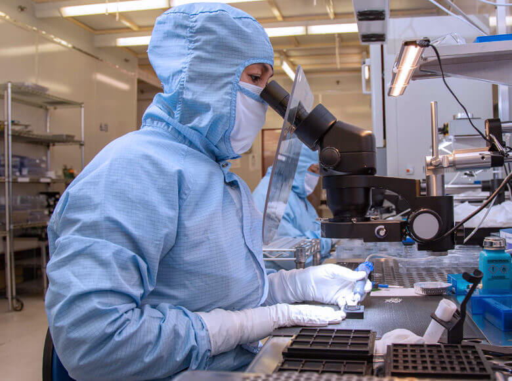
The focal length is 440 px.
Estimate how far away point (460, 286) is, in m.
1.281
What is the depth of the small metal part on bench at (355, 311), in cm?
111.4
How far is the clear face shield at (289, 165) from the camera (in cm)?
99.3
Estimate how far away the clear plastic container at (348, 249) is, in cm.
209.2
